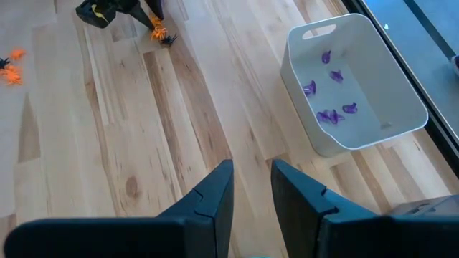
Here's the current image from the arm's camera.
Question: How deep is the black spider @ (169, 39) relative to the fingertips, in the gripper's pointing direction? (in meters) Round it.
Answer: about 0.35 m

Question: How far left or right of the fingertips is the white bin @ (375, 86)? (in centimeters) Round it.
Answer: right: 22 cm

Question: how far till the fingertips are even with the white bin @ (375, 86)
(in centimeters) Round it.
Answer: about 28 cm

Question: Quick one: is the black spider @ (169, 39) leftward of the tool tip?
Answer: yes

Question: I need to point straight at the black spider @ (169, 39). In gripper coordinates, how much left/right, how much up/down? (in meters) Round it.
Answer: left: 0.13 m; up: 0.06 m

